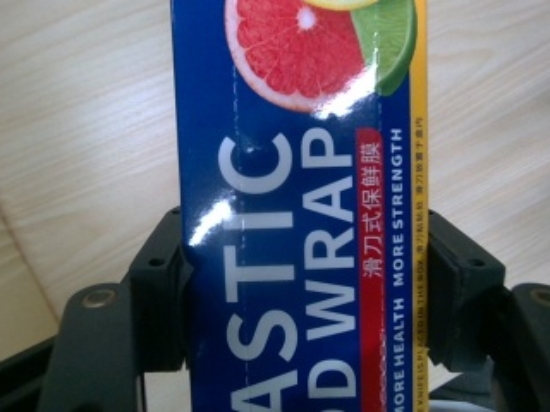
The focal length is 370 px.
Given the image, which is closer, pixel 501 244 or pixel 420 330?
pixel 420 330

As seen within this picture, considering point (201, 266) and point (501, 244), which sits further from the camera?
point (501, 244)

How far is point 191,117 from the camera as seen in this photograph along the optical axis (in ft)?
0.25

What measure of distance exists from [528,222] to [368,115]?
1.024ft

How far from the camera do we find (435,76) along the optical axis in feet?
0.93

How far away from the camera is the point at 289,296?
0.08m

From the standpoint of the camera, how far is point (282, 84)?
0.256 feet

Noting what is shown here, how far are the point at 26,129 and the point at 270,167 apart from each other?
0.21 meters

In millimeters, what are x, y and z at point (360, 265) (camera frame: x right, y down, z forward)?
(18, 13, 81)

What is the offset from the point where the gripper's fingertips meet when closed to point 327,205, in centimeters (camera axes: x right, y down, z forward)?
(0.6, -0.8, -3.4)

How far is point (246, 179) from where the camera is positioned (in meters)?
0.08

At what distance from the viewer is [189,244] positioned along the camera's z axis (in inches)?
3.11

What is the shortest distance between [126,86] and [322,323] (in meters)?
0.21

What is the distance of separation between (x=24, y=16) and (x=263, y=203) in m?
0.23

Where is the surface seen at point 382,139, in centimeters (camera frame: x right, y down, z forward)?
(2.3, -1.4, 8.0)

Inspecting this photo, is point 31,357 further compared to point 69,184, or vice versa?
point 69,184

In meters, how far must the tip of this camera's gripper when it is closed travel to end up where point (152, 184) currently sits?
0.16

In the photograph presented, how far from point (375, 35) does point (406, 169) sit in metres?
0.03

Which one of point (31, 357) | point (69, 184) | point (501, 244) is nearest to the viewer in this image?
point (31, 357)

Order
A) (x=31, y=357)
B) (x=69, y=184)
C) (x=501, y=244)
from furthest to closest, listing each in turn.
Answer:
(x=501, y=244) > (x=69, y=184) > (x=31, y=357)

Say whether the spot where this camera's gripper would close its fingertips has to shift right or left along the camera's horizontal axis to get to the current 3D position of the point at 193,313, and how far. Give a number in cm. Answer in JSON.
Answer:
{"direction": "left", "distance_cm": 2.3}

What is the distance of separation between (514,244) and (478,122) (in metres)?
0.11

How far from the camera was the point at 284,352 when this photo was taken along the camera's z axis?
8.0 cm

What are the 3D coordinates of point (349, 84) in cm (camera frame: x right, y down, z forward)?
(1.6, -2.6, 7.9)

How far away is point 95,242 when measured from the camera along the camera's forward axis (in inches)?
9.55

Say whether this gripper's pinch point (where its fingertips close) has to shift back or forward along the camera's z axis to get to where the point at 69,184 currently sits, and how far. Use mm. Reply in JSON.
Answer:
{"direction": "forward", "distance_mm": 120}

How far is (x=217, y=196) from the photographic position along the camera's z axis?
7.9 centimetres
